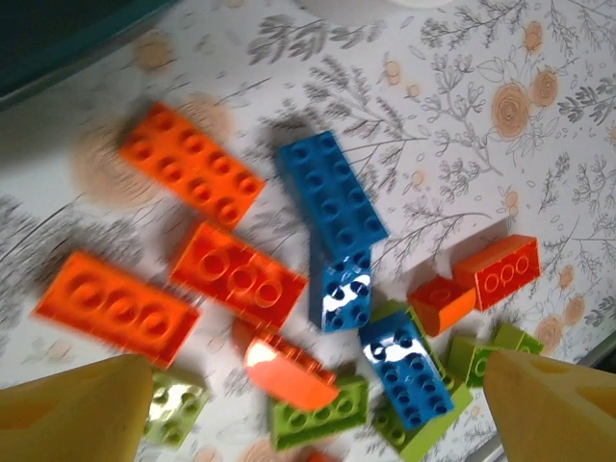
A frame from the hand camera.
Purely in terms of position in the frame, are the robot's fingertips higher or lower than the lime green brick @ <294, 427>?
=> higher
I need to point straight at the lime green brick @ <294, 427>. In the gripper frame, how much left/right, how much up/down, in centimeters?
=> 1.2 cm to the left, 13.0 cm down
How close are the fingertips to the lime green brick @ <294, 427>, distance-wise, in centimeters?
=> 15.2 cm
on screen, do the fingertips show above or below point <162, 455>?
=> above
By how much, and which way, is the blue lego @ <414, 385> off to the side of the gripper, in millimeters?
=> 57 mm to the right
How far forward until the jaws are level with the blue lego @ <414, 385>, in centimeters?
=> 8.6 cm
